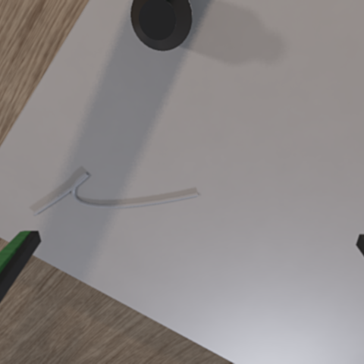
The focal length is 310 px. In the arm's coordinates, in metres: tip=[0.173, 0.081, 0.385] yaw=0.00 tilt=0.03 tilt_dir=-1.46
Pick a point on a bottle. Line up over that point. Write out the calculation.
Bottle: at (161, 22)
Where the gripper would land: (194, 64)
Error right in the picture: about -0.027 m
Error up in the picture: about 0.052 m
Picture right, in the arm's axes = (cos(yaw), sin(yaw)) = (cos(0.00), sin(0.00)) = (1.000, 0.000)
Picture up, in the arm's axes = (-sin(yaw), cos(yaw)) = (0.000, 1.000)
Move = error right * picture right + error up * picture up = -0.027 * (1.000, 0.000) + 0.052 * (0.000, 1.000) = (-0.027, 0.052) m
Goal = tip + move = (0.173, 0.081) + (-0.027, 0.052) = (0.146, 0.133) m
Length of the move = sqrt((-0.027)^2 + 0.052^2) = 0.059 m
Lined up already (within 0.02 m)? 0.059 >= 0.02, so no
